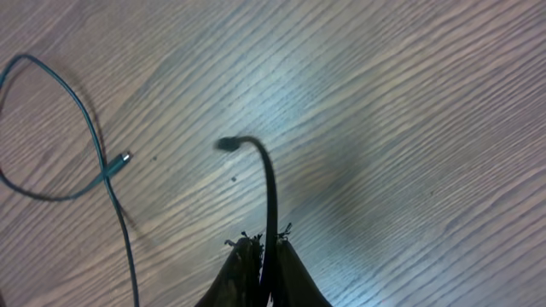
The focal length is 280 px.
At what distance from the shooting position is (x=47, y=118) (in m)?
0.285

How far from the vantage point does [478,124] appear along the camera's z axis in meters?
0.250

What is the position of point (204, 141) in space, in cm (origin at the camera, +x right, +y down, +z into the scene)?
(-6.5, -1.0, 27.3)

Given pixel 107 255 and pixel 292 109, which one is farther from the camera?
pixel 107 255

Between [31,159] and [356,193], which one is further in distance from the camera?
[31,159]

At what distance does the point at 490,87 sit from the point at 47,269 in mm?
477

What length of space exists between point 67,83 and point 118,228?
0.158 m

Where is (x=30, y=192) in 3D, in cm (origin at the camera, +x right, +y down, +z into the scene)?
(-25.5, 4.3, 29.1)

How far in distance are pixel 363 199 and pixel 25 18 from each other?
1.270ft

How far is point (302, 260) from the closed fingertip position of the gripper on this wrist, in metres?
0.192

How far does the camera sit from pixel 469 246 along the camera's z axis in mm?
255

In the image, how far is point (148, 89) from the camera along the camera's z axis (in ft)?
0.903

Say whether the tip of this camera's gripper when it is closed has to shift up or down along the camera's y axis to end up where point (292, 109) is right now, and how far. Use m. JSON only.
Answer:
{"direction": "up", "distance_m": 0.075}

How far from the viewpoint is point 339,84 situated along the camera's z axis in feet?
0.851

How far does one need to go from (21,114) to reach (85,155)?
8.2 centimetres

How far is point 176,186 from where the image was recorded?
0.277 metres

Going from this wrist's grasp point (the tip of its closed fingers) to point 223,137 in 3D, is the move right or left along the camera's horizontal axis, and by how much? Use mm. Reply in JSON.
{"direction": "left", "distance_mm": 46}

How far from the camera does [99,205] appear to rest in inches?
11.22

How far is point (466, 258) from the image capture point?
0.841ft

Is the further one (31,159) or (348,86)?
(31,159)

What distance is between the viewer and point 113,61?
10.90 inches

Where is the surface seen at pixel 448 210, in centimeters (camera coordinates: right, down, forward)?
(16.6, 5.4, 25.6)

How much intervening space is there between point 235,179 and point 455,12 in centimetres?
25.4

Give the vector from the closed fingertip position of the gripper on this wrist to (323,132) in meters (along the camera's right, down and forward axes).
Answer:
(0.050, -0.053, 0.168)

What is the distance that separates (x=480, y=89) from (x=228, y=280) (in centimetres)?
28.6
